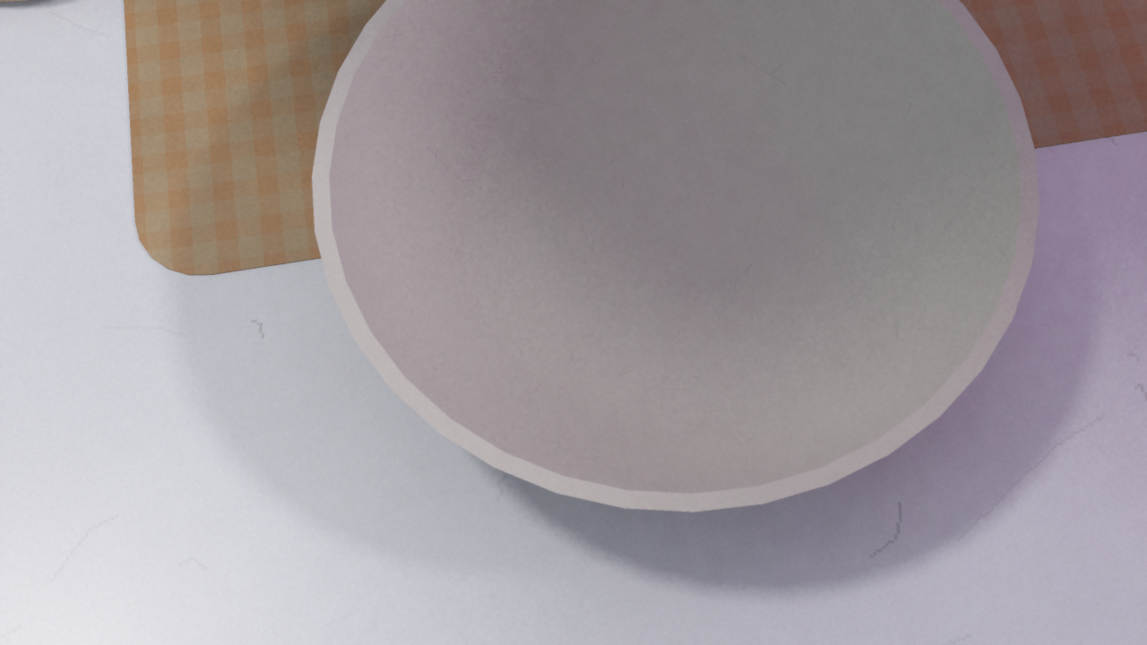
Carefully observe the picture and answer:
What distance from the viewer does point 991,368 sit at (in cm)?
28.4

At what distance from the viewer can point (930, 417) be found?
24.6cm

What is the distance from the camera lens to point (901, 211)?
28.6 centimetres

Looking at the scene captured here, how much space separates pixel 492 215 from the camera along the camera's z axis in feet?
0.96

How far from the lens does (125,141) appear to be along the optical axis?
308mm

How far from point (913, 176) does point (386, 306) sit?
100 mm

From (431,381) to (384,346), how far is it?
0.01 metres

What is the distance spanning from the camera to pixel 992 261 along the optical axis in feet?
0.86

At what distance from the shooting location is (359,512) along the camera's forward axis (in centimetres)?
27.5

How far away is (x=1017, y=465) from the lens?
0.28 m

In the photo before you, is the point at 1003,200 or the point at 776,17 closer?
the point at 1003,200

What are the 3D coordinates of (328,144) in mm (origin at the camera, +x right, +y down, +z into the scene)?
(-43, -31, 270)

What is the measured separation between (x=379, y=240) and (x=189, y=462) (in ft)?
0.18

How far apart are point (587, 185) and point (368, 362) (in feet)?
0.18

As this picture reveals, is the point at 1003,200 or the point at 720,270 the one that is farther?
the point at 720,270

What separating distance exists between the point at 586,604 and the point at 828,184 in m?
0.09

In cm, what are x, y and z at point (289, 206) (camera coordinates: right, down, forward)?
(-5.5, -2.3, 30.1)

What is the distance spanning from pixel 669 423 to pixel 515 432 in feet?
0.10

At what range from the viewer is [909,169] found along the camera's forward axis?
28.7 centimetres

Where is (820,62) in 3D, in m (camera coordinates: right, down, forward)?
(0.048, -0.050, 0.298)
